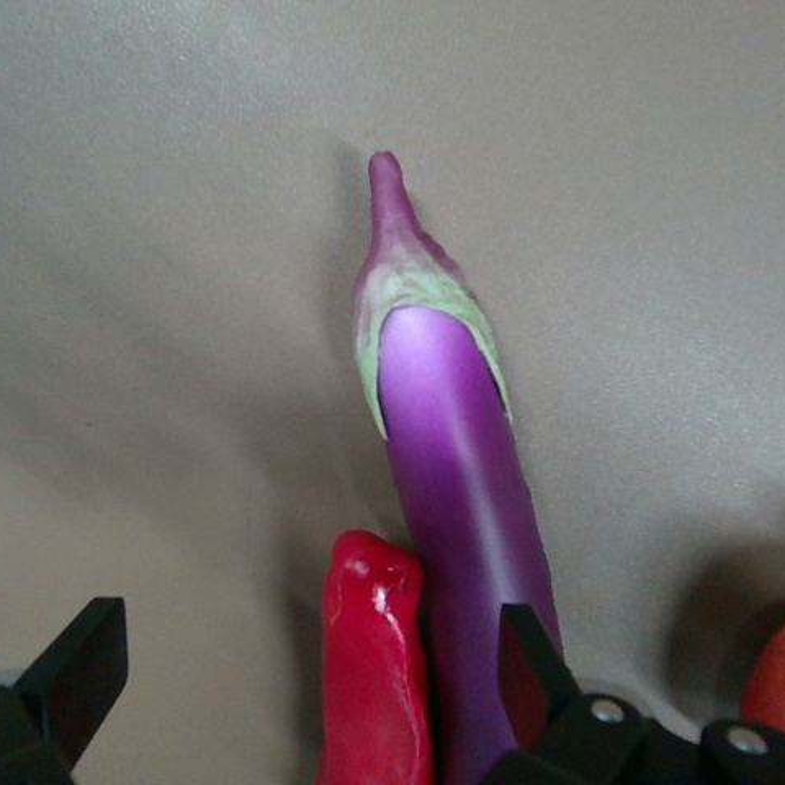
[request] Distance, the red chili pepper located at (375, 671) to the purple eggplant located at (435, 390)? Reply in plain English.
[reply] 76 mm
